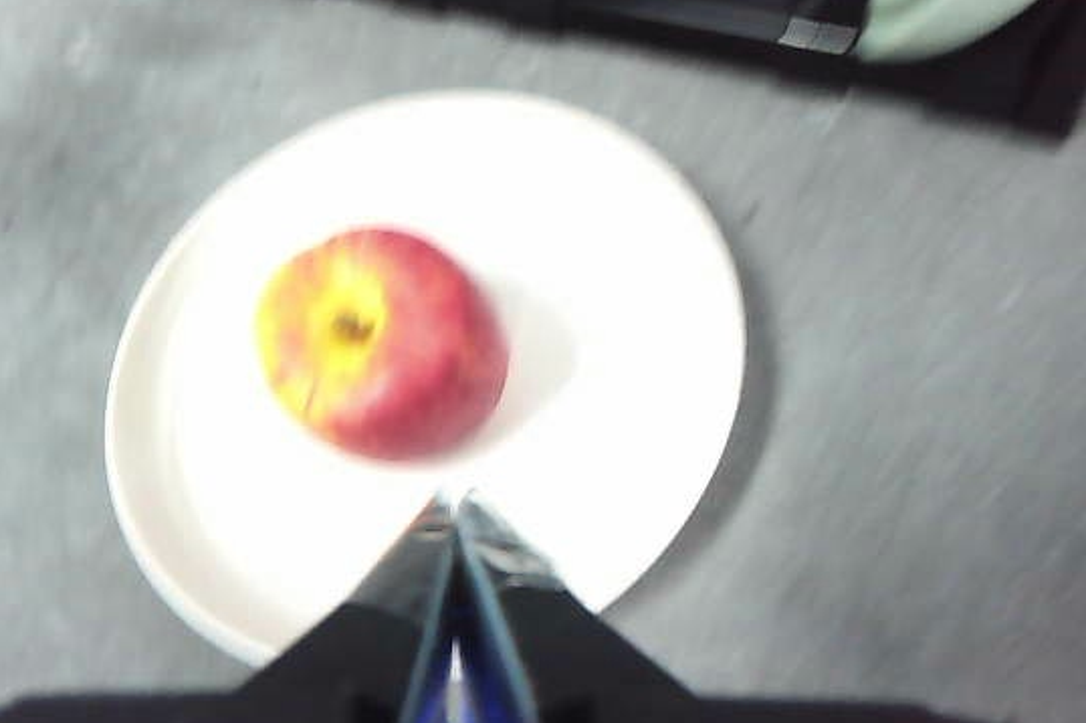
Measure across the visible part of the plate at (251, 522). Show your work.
Physical size ≈ 20.1 cm
Edge pixels: (106, 416), (742, 315)
Apparent size = sqrt((742 - 106)^2 + (416 - 315)^2) = 644 px
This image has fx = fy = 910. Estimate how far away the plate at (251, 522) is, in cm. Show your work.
Depth = focal length * physical size / apparent size = 910 * 20.1 / 644 = 28.4 cm
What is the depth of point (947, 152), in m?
0.298
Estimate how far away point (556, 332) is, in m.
0.296
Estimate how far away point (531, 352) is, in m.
0.295
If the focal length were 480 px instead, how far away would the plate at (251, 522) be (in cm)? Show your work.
Depth = focal length * physical size / apparent size = 480 * 20.1 / 644 = 15.0 cm
